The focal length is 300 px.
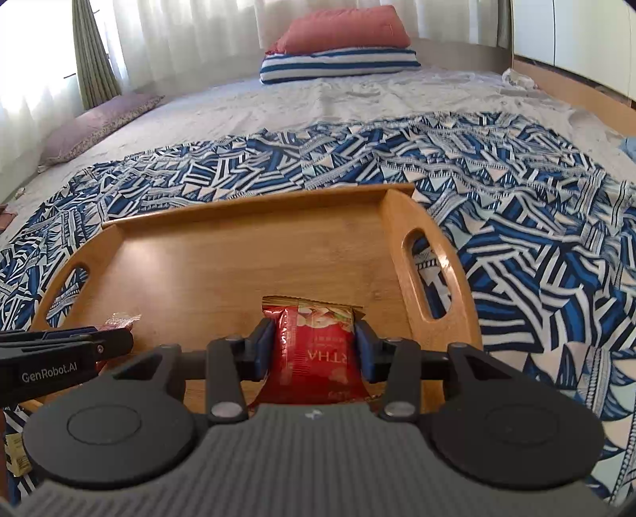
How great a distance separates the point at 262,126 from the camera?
22.45 inches

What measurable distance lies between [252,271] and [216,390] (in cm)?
18.3

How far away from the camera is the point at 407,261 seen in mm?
221

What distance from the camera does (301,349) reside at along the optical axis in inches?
4.63

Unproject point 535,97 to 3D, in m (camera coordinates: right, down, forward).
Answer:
(0.733, -0.519, 0.678)

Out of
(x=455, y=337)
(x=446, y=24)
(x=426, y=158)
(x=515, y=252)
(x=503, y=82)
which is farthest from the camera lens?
(x=446, y=24)

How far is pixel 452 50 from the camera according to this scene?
3.786ft

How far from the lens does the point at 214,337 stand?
0.646 ft

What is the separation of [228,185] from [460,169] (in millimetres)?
311

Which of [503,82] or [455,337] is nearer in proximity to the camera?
[455,337]

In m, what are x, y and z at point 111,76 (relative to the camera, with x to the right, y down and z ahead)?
(-1.167, -1.014, 1.160)

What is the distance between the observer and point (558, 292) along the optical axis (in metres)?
0.185

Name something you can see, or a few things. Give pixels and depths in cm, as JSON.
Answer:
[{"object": "red foil snack bag", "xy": [318, 346], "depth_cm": 11.9}]

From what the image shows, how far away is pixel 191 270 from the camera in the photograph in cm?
25.2

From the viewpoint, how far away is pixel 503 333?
0.173 metres

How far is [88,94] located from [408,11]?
5.709 ft

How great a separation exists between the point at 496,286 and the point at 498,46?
1676 mm

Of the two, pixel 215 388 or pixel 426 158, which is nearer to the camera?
pixel 215 388
